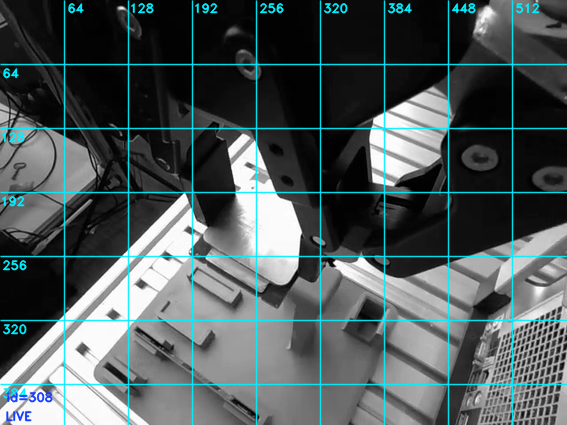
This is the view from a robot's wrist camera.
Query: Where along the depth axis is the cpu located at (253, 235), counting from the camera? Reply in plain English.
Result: That's 14.5 cm.
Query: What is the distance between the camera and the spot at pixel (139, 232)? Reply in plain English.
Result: Roughly 137.8 cm.
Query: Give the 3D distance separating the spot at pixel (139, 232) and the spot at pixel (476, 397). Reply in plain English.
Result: Approximately 132.0 cm.
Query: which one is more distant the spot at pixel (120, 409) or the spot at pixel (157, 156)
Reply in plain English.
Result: I think the spot at pixel (120, 409).
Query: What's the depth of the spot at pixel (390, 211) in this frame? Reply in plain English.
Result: Looks like 10.4 cm.
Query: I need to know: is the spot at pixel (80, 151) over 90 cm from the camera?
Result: yes
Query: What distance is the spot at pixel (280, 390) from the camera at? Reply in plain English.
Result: It's about 31.0 cm away.
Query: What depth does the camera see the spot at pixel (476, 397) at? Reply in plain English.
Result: I'd estimate 27.6 cm.
